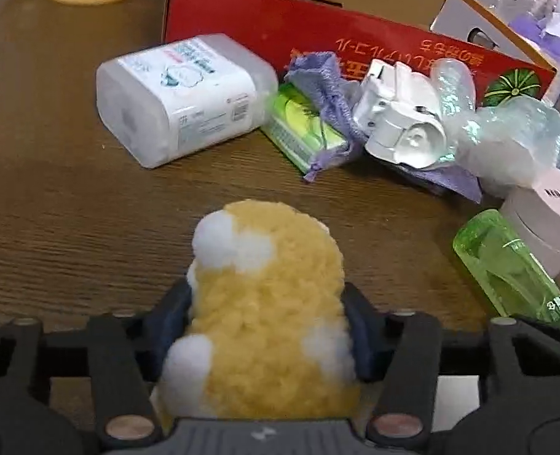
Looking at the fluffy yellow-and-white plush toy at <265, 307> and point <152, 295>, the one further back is point <152, 295>.
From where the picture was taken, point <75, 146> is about 22.4 cm away.
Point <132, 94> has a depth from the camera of 20.7 cm.
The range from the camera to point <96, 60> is 28.8 cm.
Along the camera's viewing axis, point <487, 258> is 21.4 cm out.
